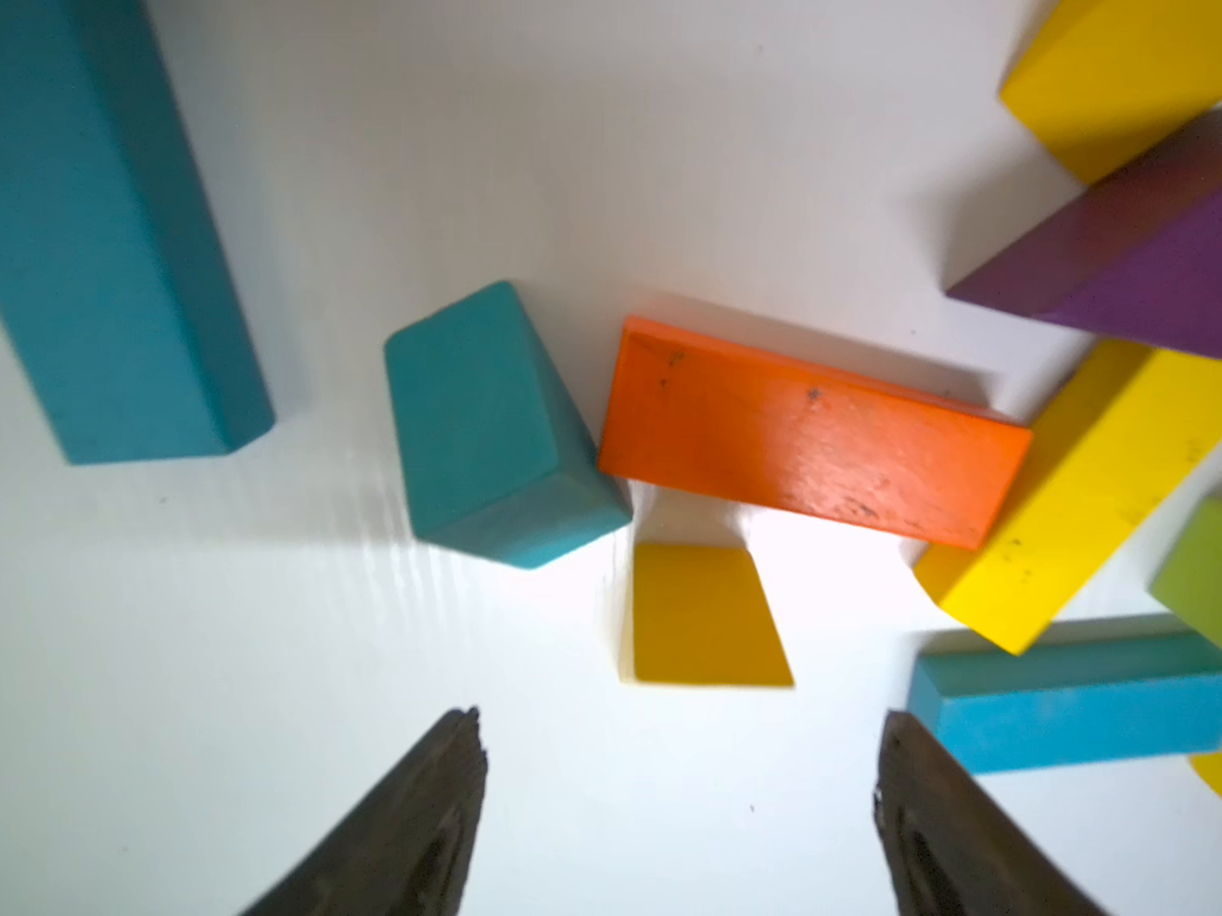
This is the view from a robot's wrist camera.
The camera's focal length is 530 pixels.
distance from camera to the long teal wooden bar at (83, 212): 0.083 m
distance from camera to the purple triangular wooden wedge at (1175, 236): 0.086 m
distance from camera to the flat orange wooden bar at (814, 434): 0.107 m
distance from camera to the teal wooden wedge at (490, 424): 0.096 m
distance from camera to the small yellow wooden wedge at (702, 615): 0.109 m
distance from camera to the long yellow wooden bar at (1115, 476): 0.118 m
